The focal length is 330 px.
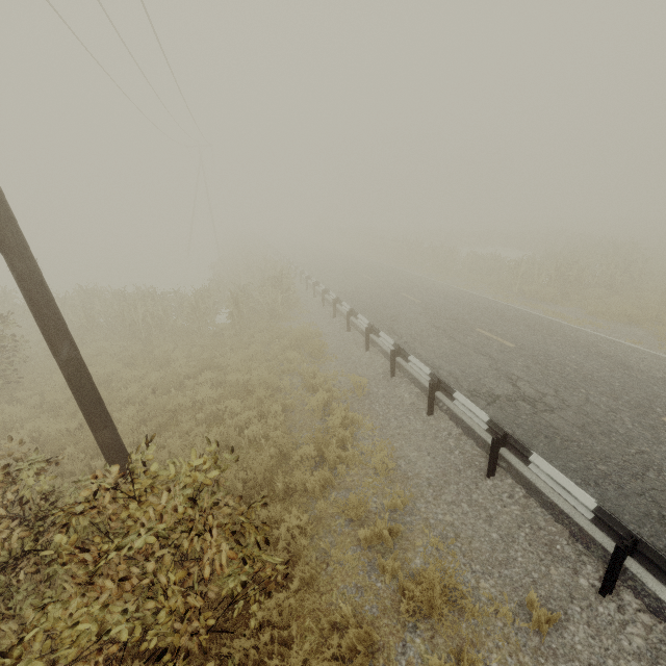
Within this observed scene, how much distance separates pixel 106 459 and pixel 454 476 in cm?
563

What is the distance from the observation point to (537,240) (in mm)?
30766

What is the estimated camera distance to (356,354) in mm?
11281

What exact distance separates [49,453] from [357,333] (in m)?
9.49

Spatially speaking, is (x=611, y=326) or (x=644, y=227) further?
(x=644, y=227)

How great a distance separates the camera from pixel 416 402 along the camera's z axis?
8.35 metres

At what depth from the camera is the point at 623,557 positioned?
3.90 meters

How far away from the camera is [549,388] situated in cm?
817

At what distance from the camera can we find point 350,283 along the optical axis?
809 inches

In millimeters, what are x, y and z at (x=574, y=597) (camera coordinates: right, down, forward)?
(3008, 3293, 4141)

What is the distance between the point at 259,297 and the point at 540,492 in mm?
12961

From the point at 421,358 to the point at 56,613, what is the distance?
361 inches

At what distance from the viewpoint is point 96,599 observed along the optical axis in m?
2.87

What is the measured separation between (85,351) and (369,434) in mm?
10714

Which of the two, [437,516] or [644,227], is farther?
[644,227]

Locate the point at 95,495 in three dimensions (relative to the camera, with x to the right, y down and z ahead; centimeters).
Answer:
(-201, 138, 282)

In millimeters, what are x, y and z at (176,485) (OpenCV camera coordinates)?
(-1602, 1559, 3406)

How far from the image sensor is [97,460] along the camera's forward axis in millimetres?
6848

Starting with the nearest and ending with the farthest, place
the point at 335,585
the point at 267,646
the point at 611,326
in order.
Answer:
the point at 267,646 < the point at 335,585 < the point at 611,326

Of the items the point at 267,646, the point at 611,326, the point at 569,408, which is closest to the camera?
the point at 267,646
